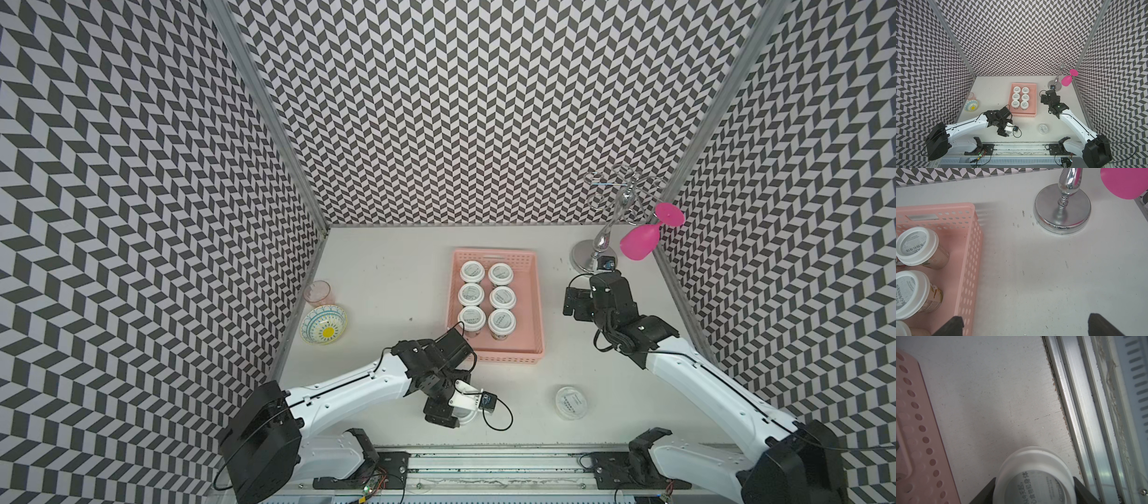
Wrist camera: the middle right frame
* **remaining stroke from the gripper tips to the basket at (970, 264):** 13.5 cm
